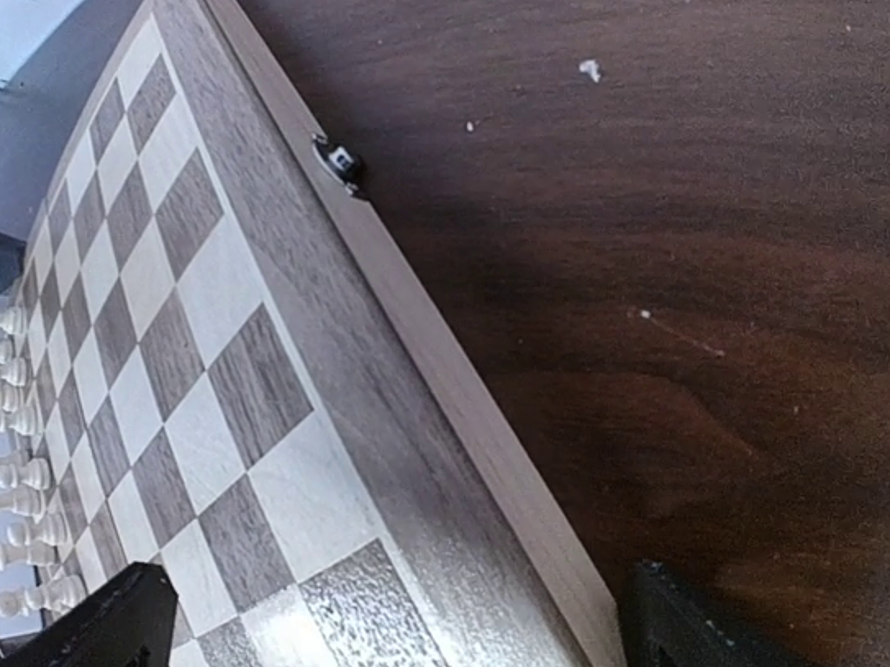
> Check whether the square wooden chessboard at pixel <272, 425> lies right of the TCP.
No
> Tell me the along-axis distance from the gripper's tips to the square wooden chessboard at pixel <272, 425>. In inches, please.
1.6
